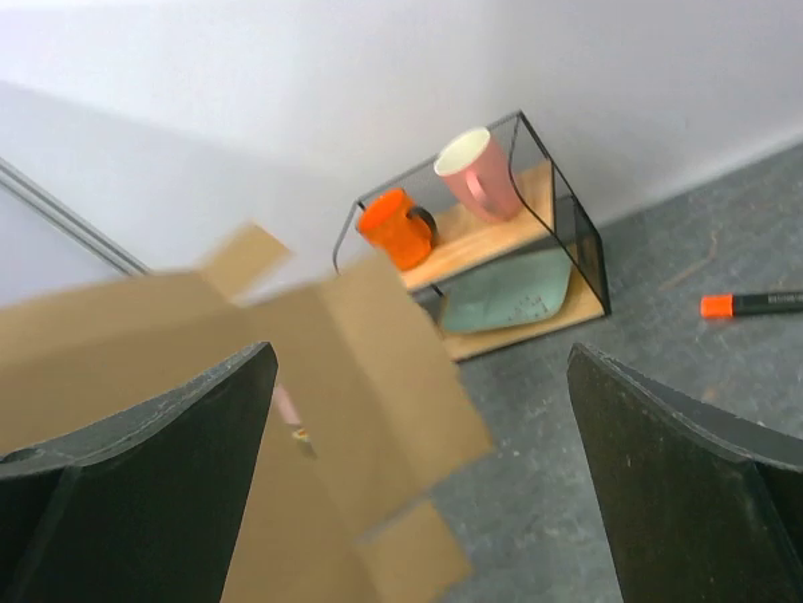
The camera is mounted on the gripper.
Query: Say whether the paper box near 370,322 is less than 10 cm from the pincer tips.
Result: No.
